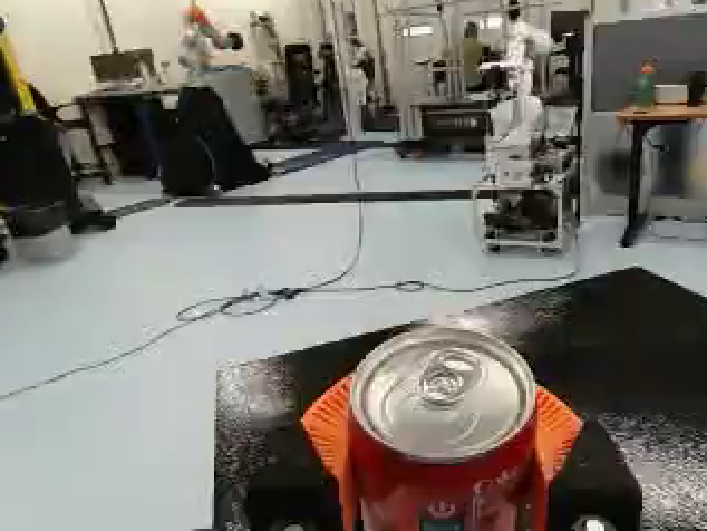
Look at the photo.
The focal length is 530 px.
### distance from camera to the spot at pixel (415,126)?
6.32 m

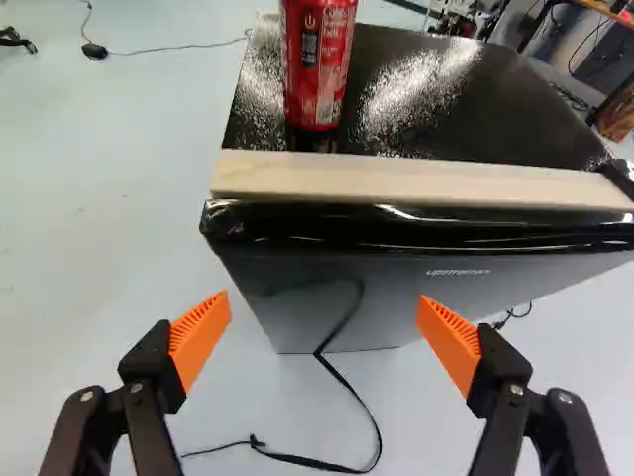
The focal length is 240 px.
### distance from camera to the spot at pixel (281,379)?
0.80 m

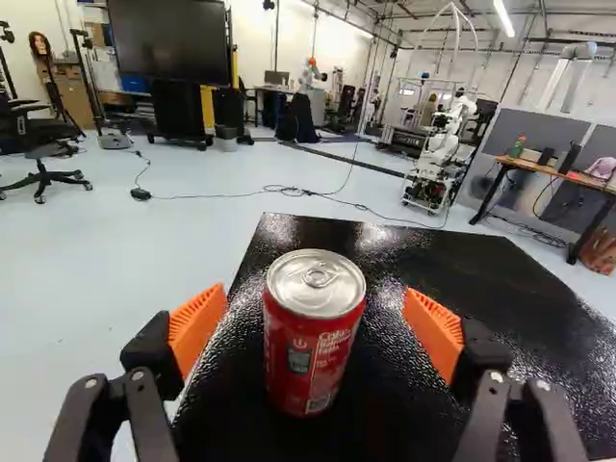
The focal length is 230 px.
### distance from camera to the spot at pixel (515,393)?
0.10 m

